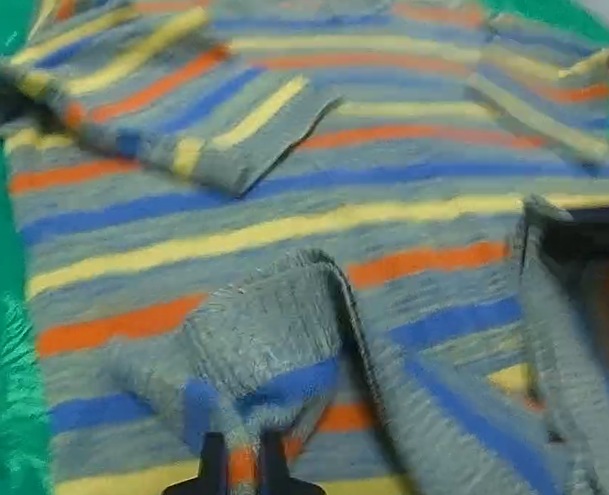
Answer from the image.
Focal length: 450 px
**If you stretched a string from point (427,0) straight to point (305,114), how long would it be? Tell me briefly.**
Estimated: 21.5 centimeters.

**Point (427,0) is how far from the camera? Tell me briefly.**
Roughly 32.1 centimeters from the viewpoint.

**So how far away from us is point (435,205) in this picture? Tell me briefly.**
Around 18.8 centimeters.

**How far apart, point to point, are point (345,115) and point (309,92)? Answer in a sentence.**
That's roughly 2.0 centimeters.

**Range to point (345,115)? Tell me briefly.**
About 21.1 centimeters.

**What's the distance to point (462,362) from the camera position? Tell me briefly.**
Around 14.8 centimeters.

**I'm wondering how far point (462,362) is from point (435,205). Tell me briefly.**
Straight line: 6.9 centimeters.

